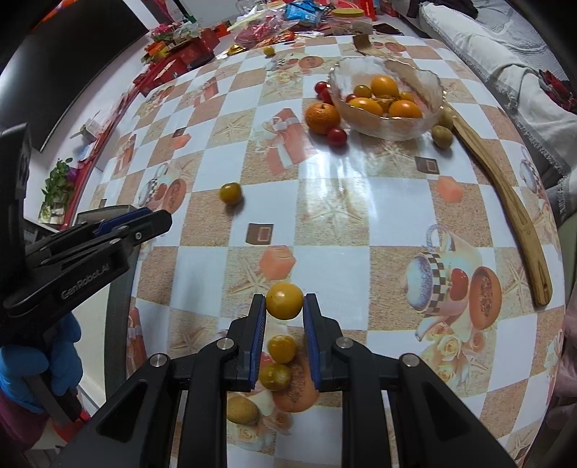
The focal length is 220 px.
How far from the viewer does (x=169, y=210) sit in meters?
0.244

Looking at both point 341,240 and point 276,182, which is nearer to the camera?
point 341,240

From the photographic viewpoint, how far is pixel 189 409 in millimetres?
42

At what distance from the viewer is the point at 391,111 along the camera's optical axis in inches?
6.75

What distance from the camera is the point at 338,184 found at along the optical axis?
0.191 m

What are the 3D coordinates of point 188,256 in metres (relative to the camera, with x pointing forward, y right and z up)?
(0.214, -0.097, -0.011)

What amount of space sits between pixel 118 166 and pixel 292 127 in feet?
1.170

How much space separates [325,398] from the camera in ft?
0.463

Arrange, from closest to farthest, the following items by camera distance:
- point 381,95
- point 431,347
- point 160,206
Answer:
point 431,347, point 381,95, point 160,206

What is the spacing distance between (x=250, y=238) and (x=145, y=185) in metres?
0.212

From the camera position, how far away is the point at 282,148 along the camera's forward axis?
8.68 inches

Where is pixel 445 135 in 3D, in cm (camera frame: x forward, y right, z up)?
(15.5, 15.9, 10.8)

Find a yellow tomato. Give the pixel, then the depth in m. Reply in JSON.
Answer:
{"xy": [284, 301], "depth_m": 0.113}

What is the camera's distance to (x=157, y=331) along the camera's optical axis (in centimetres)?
20.0

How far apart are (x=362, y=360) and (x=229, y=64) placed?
0.522 m

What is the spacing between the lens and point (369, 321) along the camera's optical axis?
0.495ft

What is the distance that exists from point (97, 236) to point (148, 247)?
0.110 metres

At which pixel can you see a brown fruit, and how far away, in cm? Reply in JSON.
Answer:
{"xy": [242, 410], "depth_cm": 13.6}

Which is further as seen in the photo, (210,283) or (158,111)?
(158,111)

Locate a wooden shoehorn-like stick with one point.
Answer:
(512, 202)

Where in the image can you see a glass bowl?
[429, 86]
